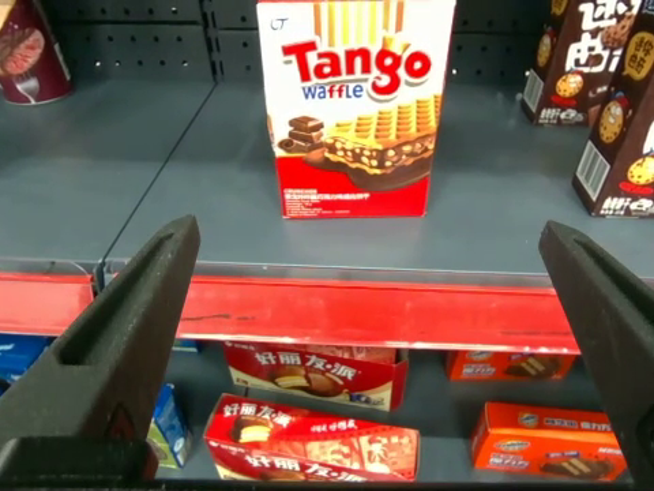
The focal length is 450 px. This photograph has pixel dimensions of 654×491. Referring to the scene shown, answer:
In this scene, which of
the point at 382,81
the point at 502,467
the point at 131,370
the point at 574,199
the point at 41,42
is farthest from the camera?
the point at 502,467

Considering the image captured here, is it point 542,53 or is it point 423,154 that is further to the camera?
point 542,53

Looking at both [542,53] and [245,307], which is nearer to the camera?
[245,307]

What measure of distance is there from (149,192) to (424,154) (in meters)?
0.191

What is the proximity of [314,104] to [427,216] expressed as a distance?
0.334 ft

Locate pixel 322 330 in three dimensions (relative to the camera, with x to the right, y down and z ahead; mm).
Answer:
(-3, 49, 258)

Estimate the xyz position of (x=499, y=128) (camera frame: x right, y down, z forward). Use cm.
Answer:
(14.5, -9.9, 37.0)

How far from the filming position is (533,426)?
0.475 m

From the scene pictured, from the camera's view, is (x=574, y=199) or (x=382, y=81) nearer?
(x=382, y=81)

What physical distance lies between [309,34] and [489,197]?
0.161 metres

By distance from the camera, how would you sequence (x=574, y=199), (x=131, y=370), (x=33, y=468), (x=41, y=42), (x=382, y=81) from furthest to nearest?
(x=41, y=42), (x=574, y=199), (x=382, y=81), (x=131, y=370), (x=33, y=468)

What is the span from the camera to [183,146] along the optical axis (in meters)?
0.363

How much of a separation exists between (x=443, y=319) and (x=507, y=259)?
0.051 metres

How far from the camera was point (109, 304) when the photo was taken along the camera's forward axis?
0.285ft

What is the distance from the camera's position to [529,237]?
26.6 cm

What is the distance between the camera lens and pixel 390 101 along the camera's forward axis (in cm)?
23.7

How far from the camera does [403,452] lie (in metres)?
0.454

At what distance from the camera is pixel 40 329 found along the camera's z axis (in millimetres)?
278

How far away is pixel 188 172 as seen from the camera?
33.3 centimetres

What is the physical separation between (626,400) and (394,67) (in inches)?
7.40

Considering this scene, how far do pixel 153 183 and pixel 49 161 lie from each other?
97mm

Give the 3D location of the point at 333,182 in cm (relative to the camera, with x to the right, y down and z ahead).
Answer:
(0.3, -3.9, 27.1)

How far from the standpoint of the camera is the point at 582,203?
29.0cm
